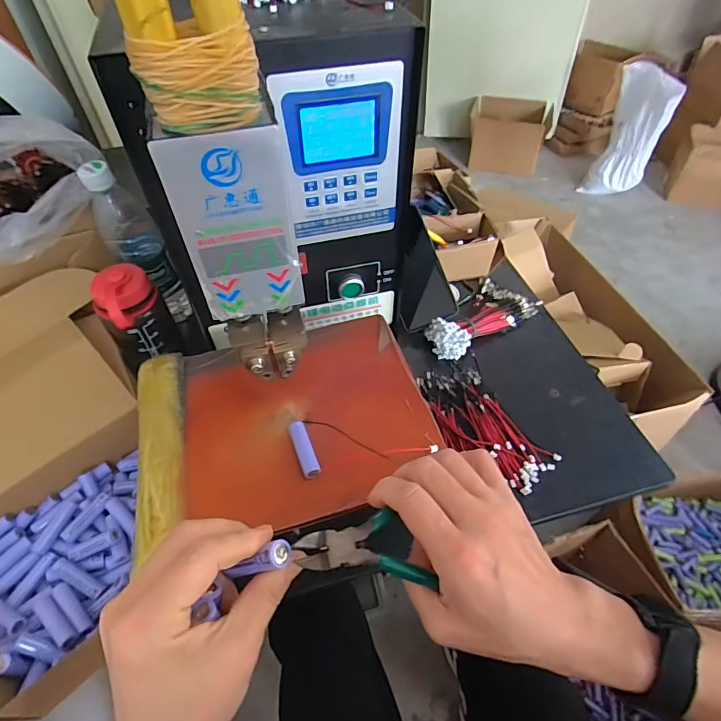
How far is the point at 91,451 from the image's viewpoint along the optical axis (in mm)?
473

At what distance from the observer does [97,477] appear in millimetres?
472

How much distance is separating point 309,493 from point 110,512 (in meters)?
0.21

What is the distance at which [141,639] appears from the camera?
7.48 inches

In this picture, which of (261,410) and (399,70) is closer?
(399,70)

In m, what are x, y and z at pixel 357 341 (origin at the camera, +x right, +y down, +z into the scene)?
(-0.003, -0.020, 0.472)

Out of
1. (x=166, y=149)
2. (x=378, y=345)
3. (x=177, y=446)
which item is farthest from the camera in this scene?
(x=378, y=345)

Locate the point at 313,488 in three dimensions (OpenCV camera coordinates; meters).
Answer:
(-0.039, 0.106, 0.369)

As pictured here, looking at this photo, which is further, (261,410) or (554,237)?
(554,237)

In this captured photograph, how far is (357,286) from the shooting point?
0.50m

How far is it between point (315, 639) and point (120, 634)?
40.4 centimetres

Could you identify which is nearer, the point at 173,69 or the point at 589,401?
the point at 173,69

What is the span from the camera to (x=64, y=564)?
40.9 cm

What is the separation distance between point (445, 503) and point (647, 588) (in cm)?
87.5

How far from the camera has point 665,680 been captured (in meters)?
0.23

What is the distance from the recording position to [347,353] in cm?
46.2

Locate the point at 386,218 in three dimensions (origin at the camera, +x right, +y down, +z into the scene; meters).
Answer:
(0.027, -0.144, 0.451)

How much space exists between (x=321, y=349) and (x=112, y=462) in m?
0.26

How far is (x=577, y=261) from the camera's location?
4.172 ft

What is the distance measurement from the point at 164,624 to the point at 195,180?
221mm

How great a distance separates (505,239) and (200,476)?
127.1cm

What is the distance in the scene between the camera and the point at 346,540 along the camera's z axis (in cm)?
23.9

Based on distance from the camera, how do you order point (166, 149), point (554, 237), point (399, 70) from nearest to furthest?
1. point (166, 149)
2. point (399, 70)
3. point (554, 237)
